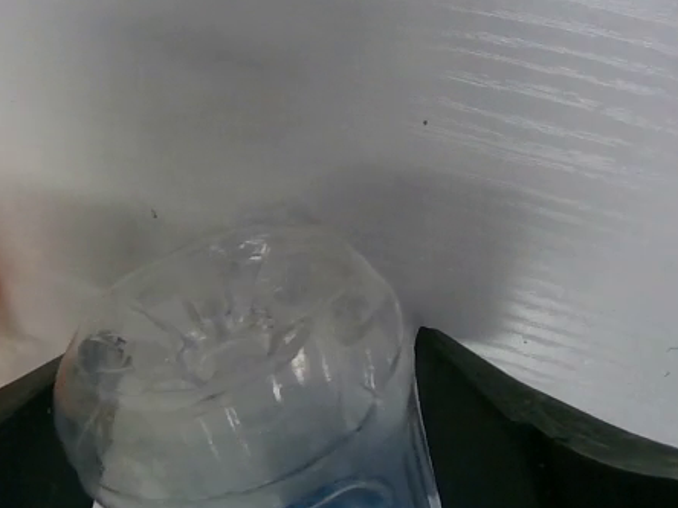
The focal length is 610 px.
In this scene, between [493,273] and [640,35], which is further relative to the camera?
[493,273]

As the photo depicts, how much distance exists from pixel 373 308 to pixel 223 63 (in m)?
0.068

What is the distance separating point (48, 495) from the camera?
0.098m

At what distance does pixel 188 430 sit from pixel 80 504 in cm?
3.3

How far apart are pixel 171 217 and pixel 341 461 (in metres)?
0.077

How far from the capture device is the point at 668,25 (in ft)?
0.408

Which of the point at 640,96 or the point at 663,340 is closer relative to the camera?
the point at 640,96

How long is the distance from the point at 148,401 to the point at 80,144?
0.066 m

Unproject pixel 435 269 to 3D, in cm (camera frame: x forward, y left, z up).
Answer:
(15.0, -2.3, -0.4)

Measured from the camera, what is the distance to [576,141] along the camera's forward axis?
5.32 inches

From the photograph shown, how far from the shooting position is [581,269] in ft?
0.481

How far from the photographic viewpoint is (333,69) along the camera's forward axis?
13.4 cm

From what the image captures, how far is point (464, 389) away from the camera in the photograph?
0.357 feet

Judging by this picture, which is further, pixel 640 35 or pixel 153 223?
pixel 153 223

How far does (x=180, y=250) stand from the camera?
0.154 metres

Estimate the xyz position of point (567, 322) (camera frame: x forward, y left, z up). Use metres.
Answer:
(0.153, -0.056, -0.017)

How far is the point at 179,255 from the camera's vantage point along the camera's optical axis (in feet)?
0.500

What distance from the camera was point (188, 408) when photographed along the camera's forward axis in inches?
5.60

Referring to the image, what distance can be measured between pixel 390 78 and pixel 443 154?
0.82 inches

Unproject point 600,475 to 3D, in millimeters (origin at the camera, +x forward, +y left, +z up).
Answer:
(64, -27, -23)

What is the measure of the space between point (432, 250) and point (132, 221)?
3.03 inches
